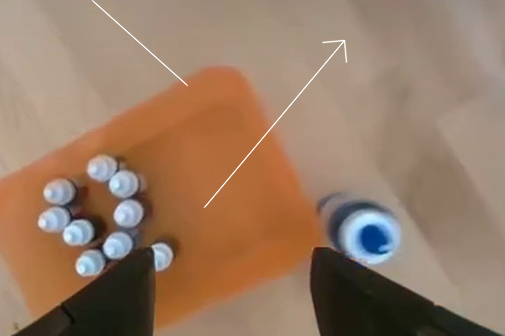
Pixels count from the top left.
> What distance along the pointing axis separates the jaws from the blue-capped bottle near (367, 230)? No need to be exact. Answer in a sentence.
The forward distance from the fingertips along the approach axis to the blue-capped bottle near (367, 230) is 0.11 metres.
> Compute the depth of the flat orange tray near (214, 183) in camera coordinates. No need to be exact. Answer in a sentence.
The camera's distance to the flat orange tray near (214, 183) comes out to 0.33 metres.
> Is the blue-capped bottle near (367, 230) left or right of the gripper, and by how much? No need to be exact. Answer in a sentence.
The TCP must translate sideways to align with the blue-capped bottle near (367, 230), by 0.07 metres right.
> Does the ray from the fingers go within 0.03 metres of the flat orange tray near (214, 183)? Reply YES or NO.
NO.
